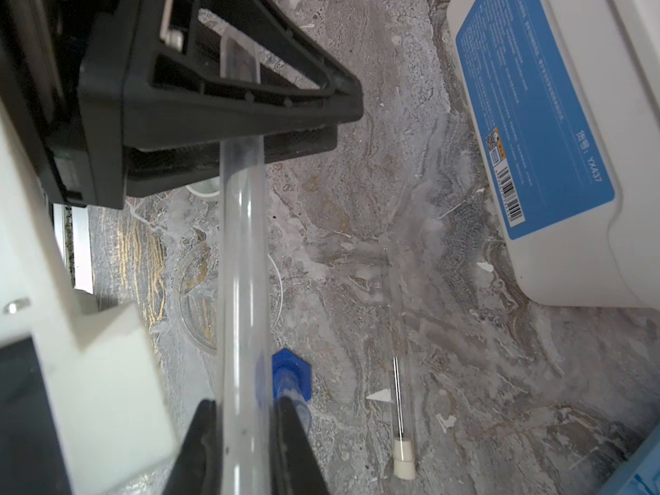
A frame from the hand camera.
From the viewpoint of this photo, the surface at (308,449) is 3.1 inches away.
The surface at (281,192) and the surface at (299,53) differ in depth, and the closer of them is the surface at (299,53).
Measured from the camera, the surface at (552,329) is 13.4 inches away.
Measured in 3D, the distance from the surface at (308,449) to the surface at (281,192) is 10.4 inches.
